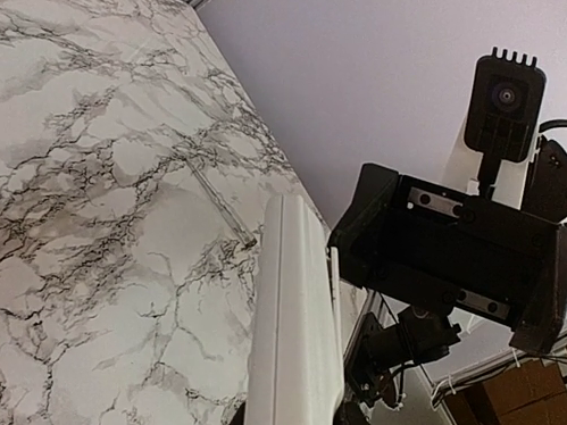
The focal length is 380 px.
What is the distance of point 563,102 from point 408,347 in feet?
1.72

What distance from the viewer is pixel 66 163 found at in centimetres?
28.4

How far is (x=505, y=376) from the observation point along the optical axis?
1804 mm

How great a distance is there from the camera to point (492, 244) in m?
0.18

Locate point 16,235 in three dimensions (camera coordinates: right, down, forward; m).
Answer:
(-0.181, 0.015, 0.217)

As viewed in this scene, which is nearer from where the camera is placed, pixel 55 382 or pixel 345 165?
pixel 55 382

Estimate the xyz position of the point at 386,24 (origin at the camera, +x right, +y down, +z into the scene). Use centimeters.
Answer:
(19.3, -35.7, 64.9)

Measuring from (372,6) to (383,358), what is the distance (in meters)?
0.62

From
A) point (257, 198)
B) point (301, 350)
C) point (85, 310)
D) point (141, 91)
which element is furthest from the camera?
point (257, 198)

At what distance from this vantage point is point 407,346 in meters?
0.50

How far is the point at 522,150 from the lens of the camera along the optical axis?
164mm

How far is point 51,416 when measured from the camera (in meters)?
0.18

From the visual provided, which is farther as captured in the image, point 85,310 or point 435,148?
point 435,148

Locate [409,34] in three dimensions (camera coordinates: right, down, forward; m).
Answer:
(0.233, -0.333, 0.639)

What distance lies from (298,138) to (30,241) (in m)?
0.59

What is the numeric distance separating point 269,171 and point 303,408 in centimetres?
56.7

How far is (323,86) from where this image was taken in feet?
2.34

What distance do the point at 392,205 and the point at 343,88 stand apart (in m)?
0.55

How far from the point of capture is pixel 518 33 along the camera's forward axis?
56.6 cm

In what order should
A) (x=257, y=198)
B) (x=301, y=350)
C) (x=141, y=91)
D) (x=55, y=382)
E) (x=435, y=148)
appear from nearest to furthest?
(x=301, y=350) → (x=55, y=382) → (x=141, y=91) → (x=257, y=198) → (x=435, y=148)

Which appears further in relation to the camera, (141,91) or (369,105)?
(369,105)

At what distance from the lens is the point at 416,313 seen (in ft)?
1.64

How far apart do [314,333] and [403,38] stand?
696 mm
